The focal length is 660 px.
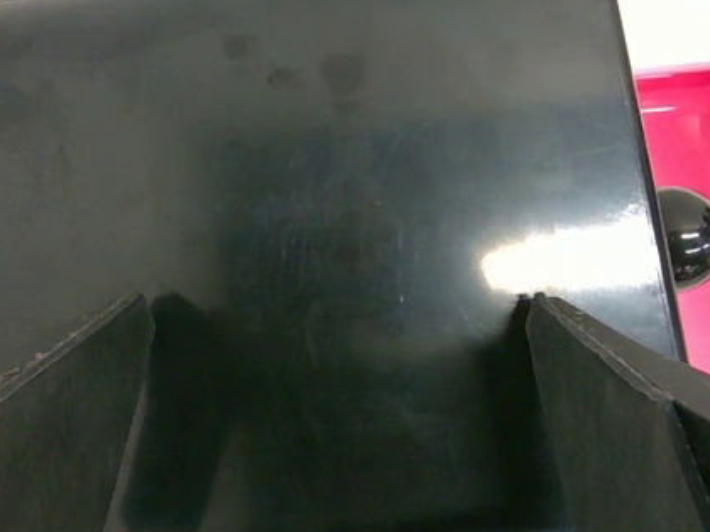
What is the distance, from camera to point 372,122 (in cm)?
15.7

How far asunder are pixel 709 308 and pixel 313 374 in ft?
0.82

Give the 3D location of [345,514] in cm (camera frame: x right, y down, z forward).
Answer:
(-0.2, 5.6, 15.2)

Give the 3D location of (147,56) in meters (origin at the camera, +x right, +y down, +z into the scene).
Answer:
(-0.051, -0.052, 0.161)

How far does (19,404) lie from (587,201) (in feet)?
0.40

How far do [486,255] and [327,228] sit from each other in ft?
0.12

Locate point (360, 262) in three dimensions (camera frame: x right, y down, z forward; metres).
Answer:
(0.001, -0.001, 0.155)

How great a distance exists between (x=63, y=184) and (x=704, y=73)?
28.3 centimetres

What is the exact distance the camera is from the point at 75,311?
0.521 ft

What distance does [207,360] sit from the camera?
0.512 ft

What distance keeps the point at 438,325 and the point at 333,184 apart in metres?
0.04

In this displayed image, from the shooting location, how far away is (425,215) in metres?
0.15

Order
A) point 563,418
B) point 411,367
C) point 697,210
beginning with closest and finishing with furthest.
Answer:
point 563,418 < point 411,367 < point 697,210

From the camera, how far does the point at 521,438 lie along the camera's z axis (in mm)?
151

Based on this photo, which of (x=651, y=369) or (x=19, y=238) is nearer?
(x=651, y=369)

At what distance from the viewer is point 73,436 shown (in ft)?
0.39

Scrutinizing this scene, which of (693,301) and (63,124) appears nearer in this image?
(63,124)

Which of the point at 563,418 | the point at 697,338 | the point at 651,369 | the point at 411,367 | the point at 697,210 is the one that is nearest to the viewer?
the point at 651,369

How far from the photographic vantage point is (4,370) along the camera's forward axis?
113 mm

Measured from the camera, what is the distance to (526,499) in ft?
0.49

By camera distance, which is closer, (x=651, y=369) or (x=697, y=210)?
(x=651, y=369)

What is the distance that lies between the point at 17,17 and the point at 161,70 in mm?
42

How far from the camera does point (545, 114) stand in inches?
6.09
